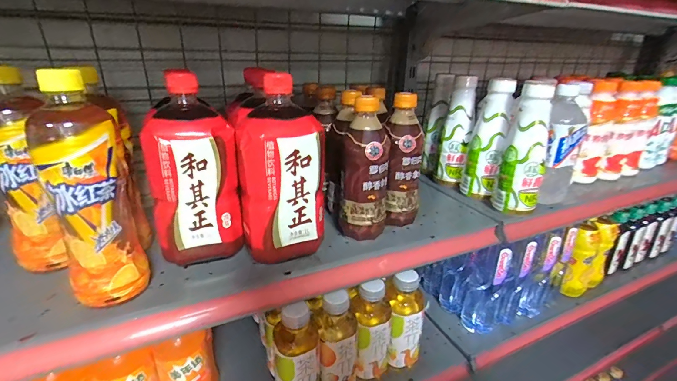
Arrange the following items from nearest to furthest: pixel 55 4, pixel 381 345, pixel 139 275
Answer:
1. pixel 139 275
2. pixel 55 4
3. pixel 381 345

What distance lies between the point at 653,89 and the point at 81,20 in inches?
40.93

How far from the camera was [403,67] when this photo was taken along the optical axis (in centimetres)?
68.1

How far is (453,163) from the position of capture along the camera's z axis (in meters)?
0.635

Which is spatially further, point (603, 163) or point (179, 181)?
point (603, 163)

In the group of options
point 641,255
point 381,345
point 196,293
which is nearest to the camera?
point 196,293

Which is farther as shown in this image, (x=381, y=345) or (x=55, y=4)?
(x=381, y=345)

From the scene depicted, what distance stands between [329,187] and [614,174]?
63.6 cm

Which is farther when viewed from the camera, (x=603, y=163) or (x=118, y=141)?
(x=603, y=163)

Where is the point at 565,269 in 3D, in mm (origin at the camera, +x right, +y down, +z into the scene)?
(512, 178, 781)

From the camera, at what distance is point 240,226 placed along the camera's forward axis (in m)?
0.423

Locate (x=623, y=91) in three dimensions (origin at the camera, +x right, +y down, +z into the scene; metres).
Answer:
(0.571, -0.198, 0.692)

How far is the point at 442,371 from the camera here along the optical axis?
0.624 metres

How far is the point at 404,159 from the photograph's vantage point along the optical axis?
471 mm

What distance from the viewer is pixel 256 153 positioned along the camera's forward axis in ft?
1.190

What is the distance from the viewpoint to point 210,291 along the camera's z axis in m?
0.399

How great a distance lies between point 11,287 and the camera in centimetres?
36.4

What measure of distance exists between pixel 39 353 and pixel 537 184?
24.98 inches

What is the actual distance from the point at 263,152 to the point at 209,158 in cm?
6.2

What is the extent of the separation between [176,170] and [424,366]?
54.2 centimetres

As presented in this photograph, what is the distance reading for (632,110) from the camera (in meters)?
0.691

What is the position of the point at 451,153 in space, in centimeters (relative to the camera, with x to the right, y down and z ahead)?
(20.7, -6.8, 63.3)

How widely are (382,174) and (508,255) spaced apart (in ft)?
1.113
